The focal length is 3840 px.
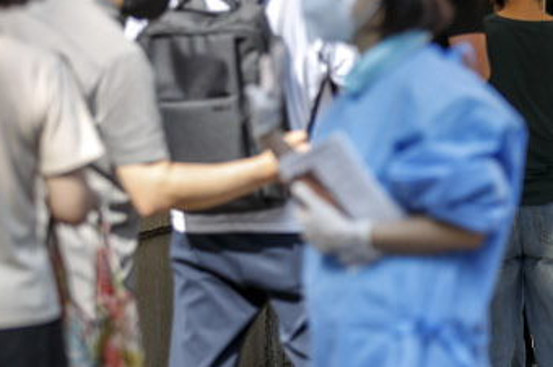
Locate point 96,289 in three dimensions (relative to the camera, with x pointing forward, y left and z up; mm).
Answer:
(7524, 352, -208)

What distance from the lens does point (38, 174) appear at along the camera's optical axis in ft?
23.2

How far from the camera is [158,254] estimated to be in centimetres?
1356

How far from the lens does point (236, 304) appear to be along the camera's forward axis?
9209mm

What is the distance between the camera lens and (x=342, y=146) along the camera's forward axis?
681 centimetres

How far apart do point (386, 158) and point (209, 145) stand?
1.79 m

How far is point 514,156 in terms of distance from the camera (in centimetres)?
706

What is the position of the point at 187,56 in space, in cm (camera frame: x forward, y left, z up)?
(869, 20, 29)

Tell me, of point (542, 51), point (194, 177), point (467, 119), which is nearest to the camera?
point (467, 119)

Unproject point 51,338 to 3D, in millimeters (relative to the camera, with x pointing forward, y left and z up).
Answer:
(6975, 408, -282)

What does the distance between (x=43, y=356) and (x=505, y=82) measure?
5.04 meters

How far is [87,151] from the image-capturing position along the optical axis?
7017 millimetres

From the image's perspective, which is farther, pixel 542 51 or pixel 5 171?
pixel 542 51

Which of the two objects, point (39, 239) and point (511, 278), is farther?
point (511, 278)

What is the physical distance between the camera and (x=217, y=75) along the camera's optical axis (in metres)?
8.64

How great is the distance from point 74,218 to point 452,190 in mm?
821

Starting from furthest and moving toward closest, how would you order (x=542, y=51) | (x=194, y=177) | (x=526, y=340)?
(x=526, y=340) > (x=542, y=51) > (x=194, y=177)

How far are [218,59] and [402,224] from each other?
5.88 feet

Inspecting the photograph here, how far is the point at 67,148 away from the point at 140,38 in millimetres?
1931

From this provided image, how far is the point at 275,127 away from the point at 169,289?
19.7 ft

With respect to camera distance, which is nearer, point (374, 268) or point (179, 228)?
point (374, 268)

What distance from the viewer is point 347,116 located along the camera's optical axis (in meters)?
7.06

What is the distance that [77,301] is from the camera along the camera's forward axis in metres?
7.46
